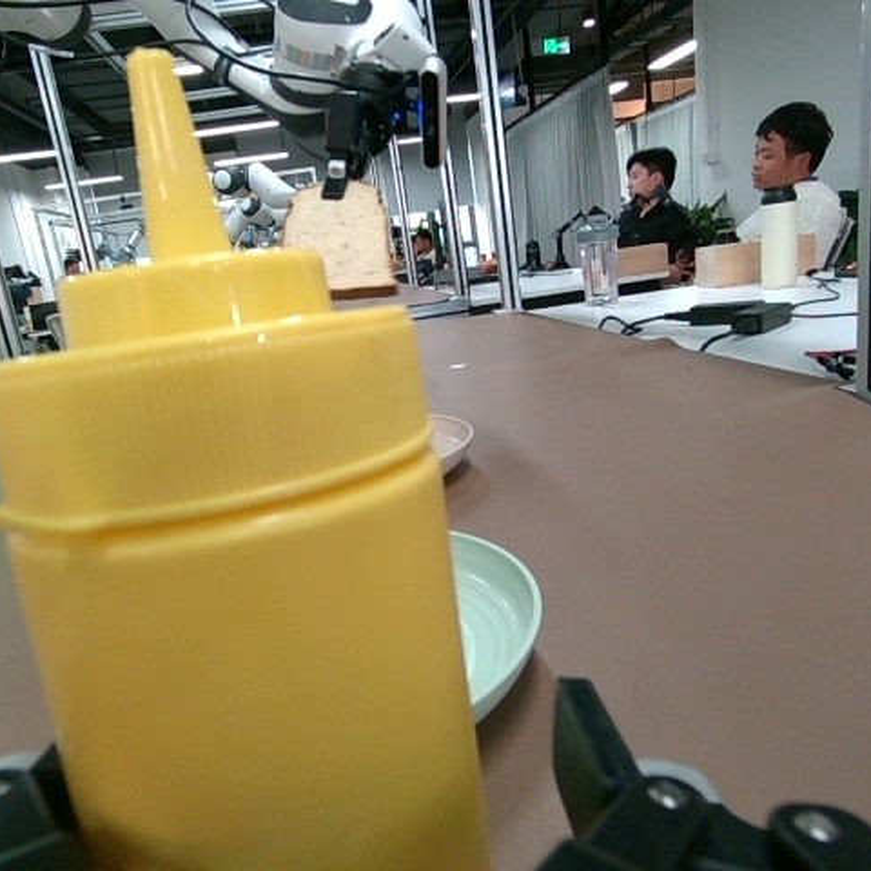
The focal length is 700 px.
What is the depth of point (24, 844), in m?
0.093
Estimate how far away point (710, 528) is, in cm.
39.6
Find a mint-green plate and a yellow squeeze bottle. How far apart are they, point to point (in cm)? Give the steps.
Mint-green plate: at (499, 617), depth ≈ 31.2 cm
Yellow squeeze bottle: at (240, 581), depth ≈ 8.4 cm
Gap in the image plane ≈ 8.7 cm
Depth gap = 31.2 − 8.4 = 22.8 cm
Total distance = √(gap in the image plane² + depth gap²) = √(8.7² + 22.8²) = 24.4 cm
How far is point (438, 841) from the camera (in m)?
0.104
